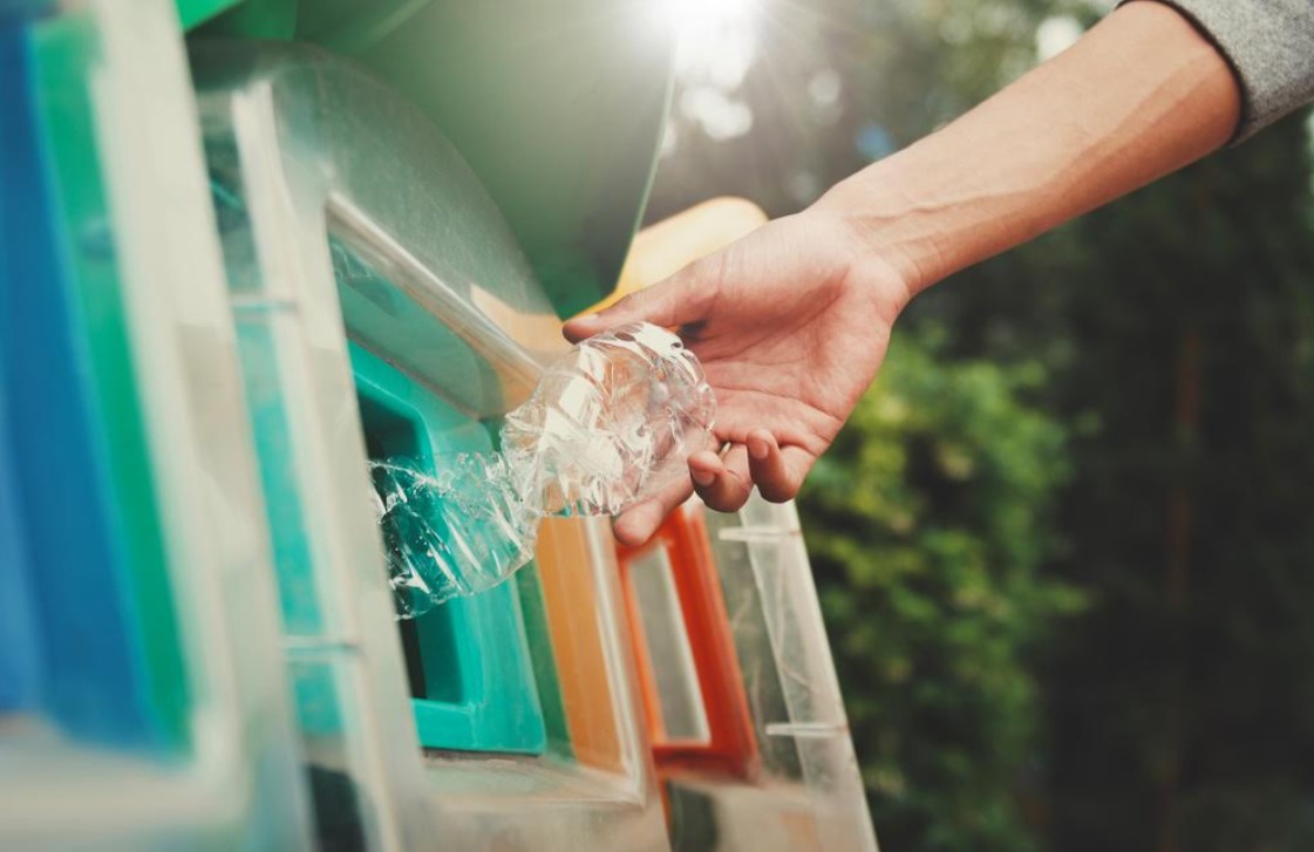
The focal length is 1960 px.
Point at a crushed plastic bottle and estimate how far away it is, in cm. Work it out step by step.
Pixel: (546, 465)
Edge pixels: (389, 567), (699, 365)
Apparent span = sqrt((699 - 389)^2 + (567 - 365)^2) = 370 px
Physical span: about 17.0 cm
Depth = focal length * physical span / apparent span = 1960 * 17.0 / 370 = 90.1 cm
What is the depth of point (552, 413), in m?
0.896
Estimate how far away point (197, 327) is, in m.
0.579
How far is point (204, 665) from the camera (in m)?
0.558
